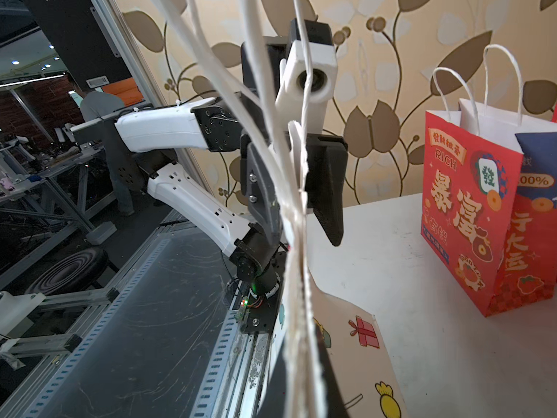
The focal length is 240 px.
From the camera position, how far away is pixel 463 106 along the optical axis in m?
0.38

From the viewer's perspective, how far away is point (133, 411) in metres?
0.47

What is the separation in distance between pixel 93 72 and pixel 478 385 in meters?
1.13

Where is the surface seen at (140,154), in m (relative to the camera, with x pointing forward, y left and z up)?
(0.454, 0.239, 0.090)

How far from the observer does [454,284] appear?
421 millimetres

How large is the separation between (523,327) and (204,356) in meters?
0.54

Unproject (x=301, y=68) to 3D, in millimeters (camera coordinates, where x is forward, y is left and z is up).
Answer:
(183, -18, 100)

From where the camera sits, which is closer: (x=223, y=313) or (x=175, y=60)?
(x=223, y=313)

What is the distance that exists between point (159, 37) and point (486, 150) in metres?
0.75

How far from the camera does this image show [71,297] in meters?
0.80

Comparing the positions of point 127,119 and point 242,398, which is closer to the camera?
point 127,119

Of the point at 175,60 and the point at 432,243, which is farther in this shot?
the point at 175,60

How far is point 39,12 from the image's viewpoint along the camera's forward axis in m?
0.68

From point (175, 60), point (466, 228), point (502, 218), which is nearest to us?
point (502, 218)

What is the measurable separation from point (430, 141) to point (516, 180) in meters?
0.19

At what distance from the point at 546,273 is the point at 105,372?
81.8 cm

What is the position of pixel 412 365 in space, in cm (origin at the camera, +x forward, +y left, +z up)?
(35.3, -20.2, -21.8)

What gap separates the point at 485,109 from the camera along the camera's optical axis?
338 mm

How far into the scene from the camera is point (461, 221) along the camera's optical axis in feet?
1.22

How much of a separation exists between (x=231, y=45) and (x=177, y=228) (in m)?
0.64

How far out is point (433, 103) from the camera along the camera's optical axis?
58.0cm

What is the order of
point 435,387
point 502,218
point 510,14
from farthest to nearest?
point 510,14 > point 435,387 > point 502,218

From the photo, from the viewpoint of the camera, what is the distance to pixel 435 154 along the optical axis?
410mm
